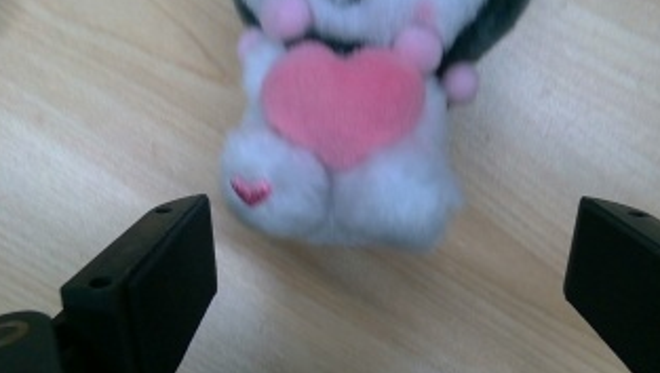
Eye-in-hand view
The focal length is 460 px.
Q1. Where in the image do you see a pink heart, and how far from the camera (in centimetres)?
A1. [342, 100], 8.6 cm

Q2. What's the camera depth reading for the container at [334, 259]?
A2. Can't see any container.

